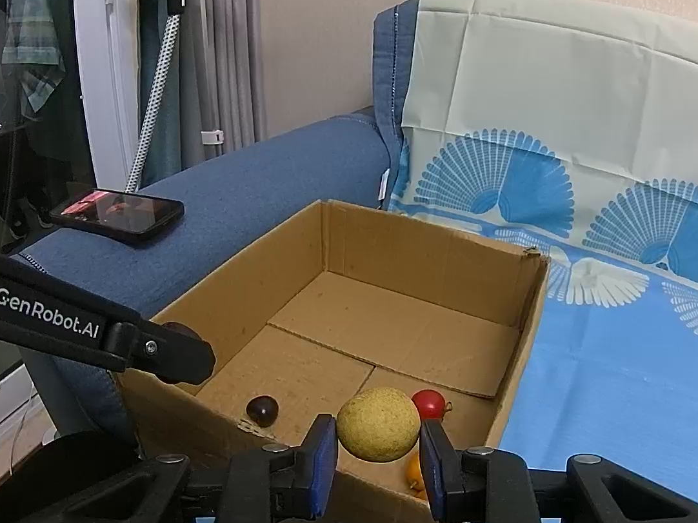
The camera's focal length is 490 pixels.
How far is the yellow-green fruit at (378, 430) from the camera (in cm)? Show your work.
True size: about 2.2 cm
Edges: (378, 388), (378, 462)
Size in the image = 462 - 388 = 74 px
Depth = focal length * true size / size in the image = 490 * 2.2 / 74 = 14.6 cm
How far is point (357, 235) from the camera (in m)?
0.574
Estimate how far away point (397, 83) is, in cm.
77.0
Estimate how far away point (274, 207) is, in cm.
56.4
